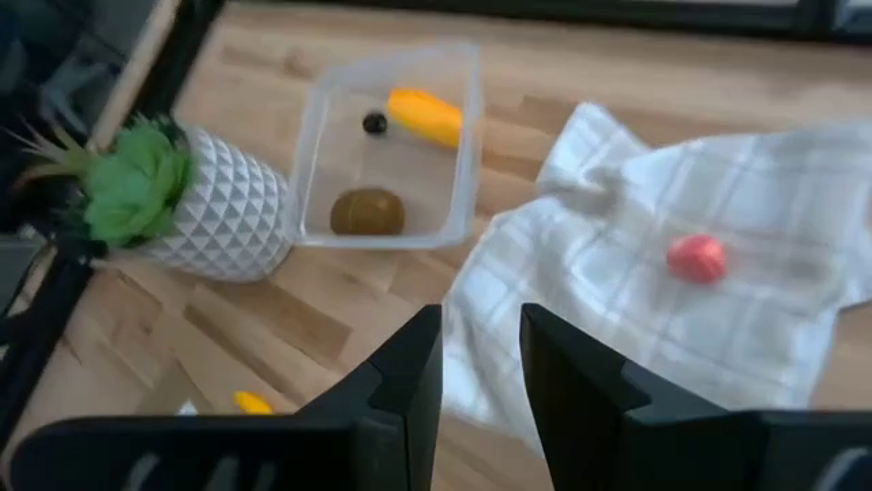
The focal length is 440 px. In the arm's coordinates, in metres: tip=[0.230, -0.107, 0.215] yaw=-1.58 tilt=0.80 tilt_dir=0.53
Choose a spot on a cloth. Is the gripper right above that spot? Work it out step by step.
Cloth: pixel (767, 191)
Spot straight below the gripper: (615, 361)
Offset right in the picture ≈ 0.099 m
Offset up in the picture ≈ 0.093 m
Picture right, in the arm's axes = (cos(yaw), sin(yaw)) = (cos(-1.58), sin(-1.58)) = (-0.009, -1.000)
Picture up, in the arm's axes = (-sin(yaw), cos(yaw)) = (1.000, -0.009)
Move = offset right * picture right + offset up * picture up = 0.099 * (-0.009, -1.000) + 0.093 * (1.000, -0.009) = (0.092, -0.100) m
Target = tip + move = (0.230, -0.107) + (0.092, -0.100) = (0.322, -0.207) m
Length of the move = sqrt(0.092^2 + (-0.100)^2) = 0.136 m
Lined up (within 0.02 m)? 0.136 >= 0.02, so no
